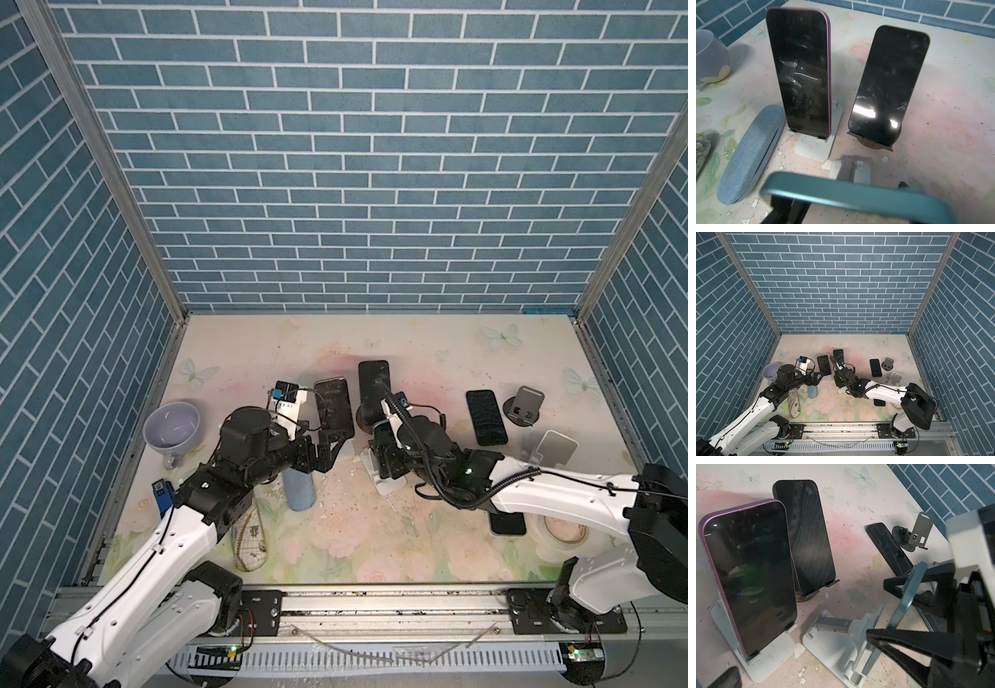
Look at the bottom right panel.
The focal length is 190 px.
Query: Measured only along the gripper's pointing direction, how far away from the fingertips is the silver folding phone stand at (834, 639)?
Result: 6.3 inches more.
